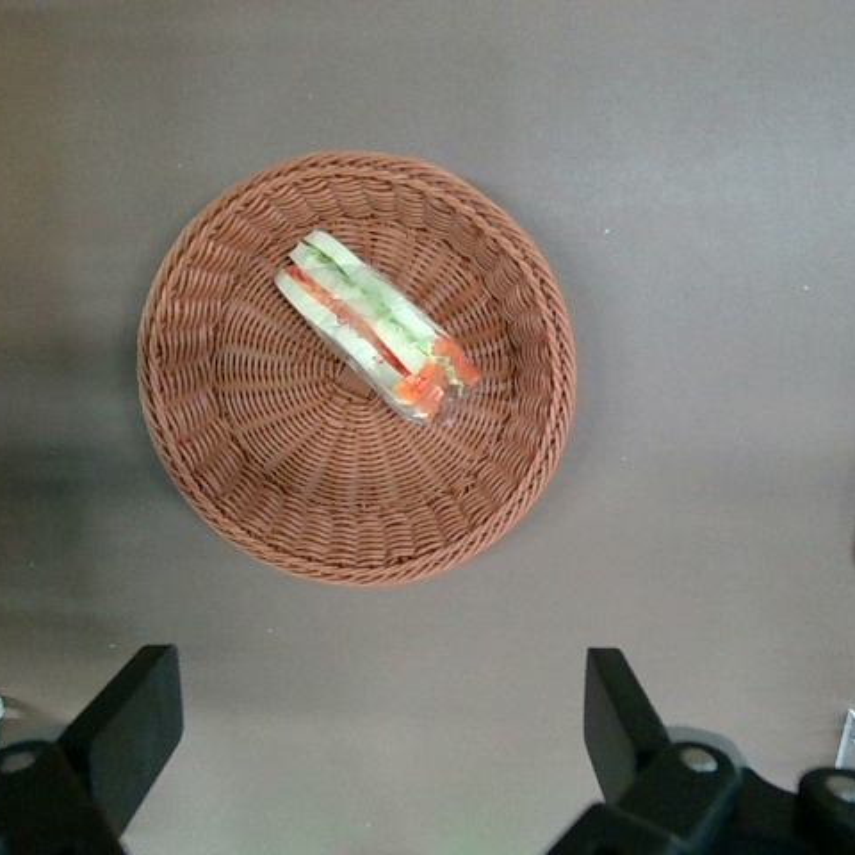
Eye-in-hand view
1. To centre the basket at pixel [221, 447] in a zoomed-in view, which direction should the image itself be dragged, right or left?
right
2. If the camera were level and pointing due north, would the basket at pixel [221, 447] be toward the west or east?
west
